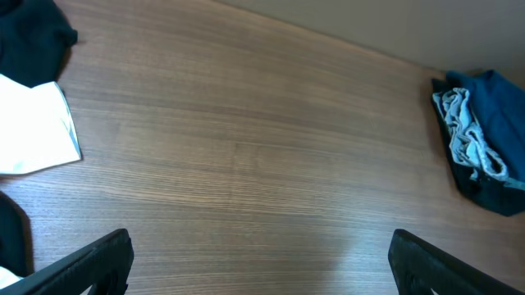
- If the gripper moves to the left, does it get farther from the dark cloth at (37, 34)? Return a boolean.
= false
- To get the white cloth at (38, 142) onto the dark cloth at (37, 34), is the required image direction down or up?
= up
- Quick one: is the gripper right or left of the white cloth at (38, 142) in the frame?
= right
